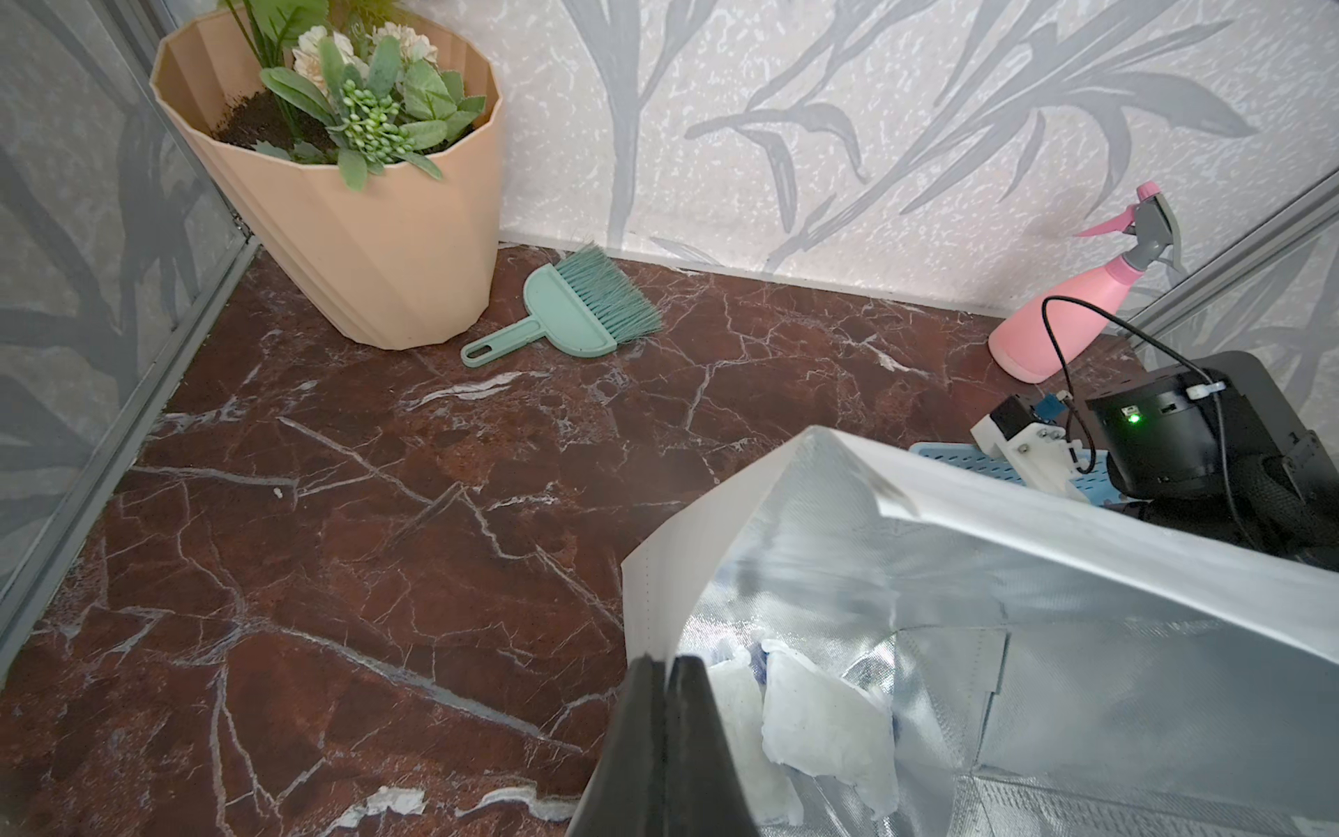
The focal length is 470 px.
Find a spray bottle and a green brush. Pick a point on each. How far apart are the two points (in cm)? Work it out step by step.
Spray bottle: at (1020, 344), depth ≈ 57.7 cm
Green brush: at (588, 306), depth ≈ 48.9 cm
Offset in the image plane ≈ 51.9 cm
Depth offset = 57.7 − 48.9 = 8.8 cm
Distance = √(offset in the image plane² + depth offset²) = √(51.9² + 8.8²) = 52.6 cm
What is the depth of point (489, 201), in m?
0.37
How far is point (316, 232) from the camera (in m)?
0.29
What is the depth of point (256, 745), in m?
0.27
